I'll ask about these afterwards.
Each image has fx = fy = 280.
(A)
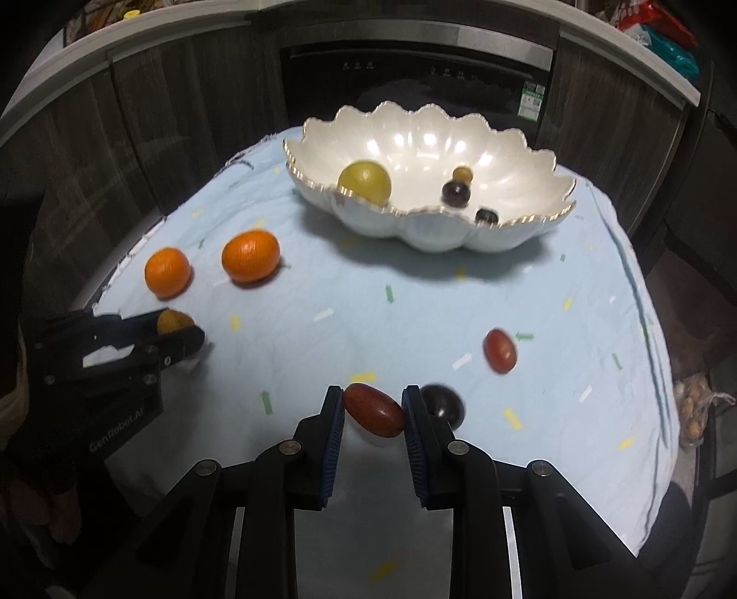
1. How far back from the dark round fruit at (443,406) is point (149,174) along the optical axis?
0.197 meters.
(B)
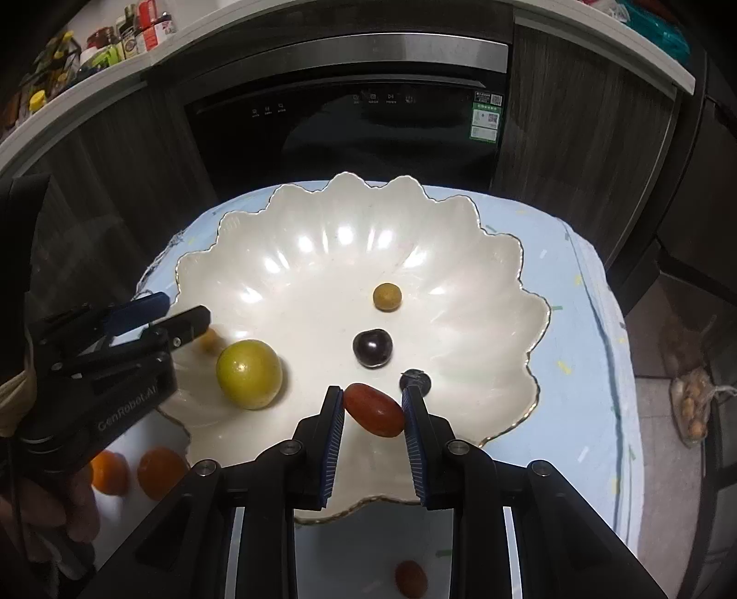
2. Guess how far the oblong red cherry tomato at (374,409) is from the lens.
0.107 meters.
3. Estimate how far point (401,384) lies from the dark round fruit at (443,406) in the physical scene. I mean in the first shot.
0.034 meters.
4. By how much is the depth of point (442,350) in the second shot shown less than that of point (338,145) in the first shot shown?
0.074 meters.
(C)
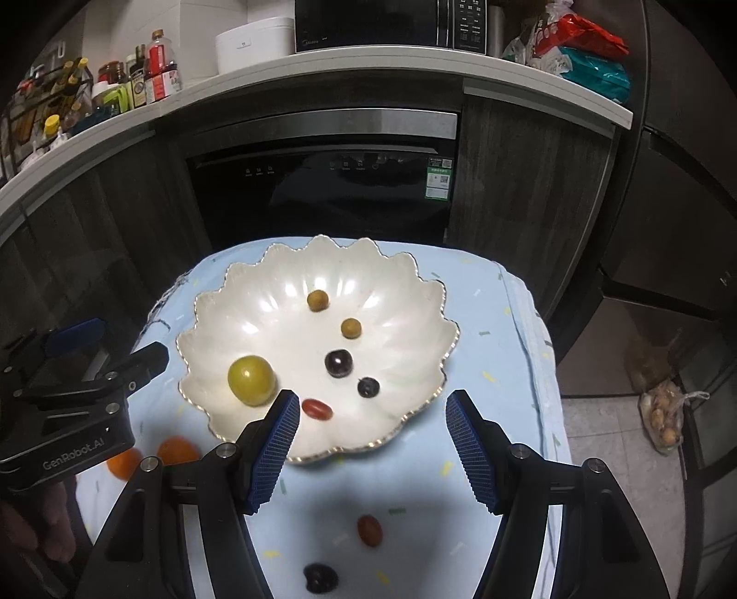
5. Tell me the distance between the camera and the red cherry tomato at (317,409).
0.246 meters.
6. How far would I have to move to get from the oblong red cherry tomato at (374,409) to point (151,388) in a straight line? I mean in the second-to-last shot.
0.092 meters.
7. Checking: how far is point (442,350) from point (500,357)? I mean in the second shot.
0.050 meters.
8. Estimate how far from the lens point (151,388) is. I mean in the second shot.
0.085 meters.
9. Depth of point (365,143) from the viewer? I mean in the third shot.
0.438 meters.
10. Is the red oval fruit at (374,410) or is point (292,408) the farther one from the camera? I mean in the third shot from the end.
Point (292,408).
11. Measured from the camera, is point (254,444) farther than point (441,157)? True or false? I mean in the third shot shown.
False.
